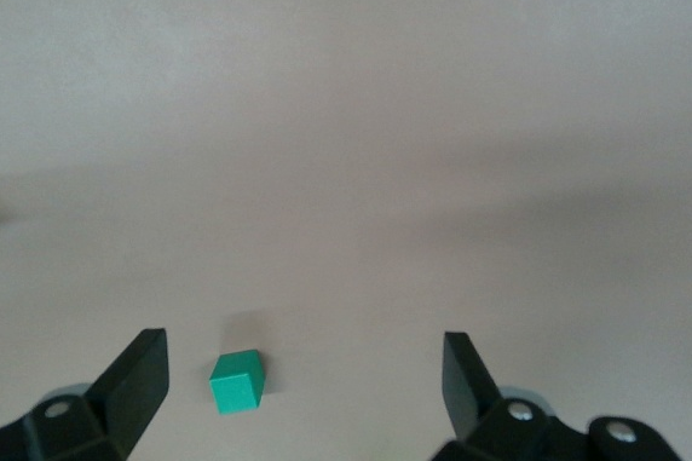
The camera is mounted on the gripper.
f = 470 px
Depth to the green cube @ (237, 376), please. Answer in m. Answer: 0.546m.
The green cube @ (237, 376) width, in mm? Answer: 64mm.
